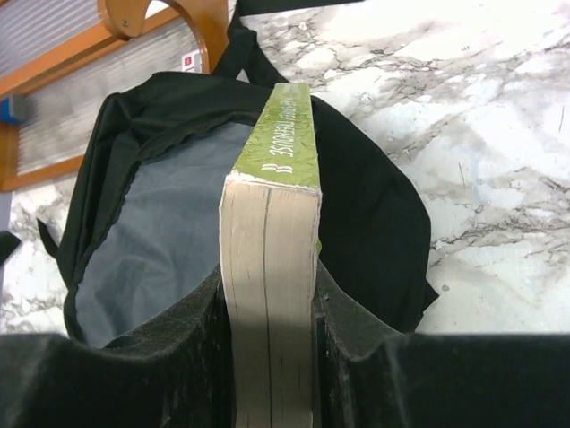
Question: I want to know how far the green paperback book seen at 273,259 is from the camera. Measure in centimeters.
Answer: about 9 cm

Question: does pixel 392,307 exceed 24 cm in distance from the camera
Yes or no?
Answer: yes

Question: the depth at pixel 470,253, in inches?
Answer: about 13 in

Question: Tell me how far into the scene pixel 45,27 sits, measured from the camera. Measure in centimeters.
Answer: about 43 cm

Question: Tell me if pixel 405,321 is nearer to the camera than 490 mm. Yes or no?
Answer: yes

